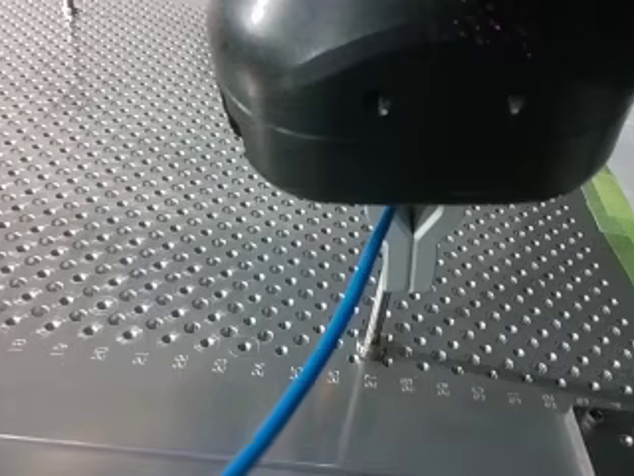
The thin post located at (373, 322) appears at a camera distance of 13 in.
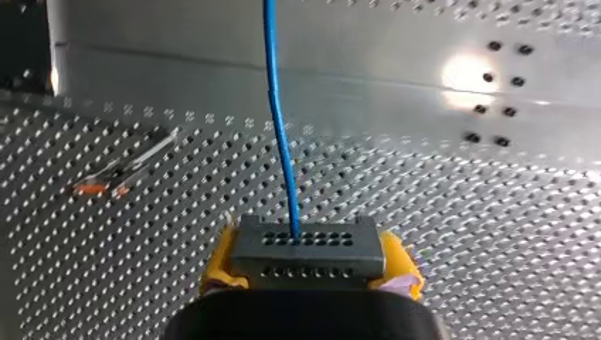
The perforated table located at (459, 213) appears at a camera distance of 18 in.
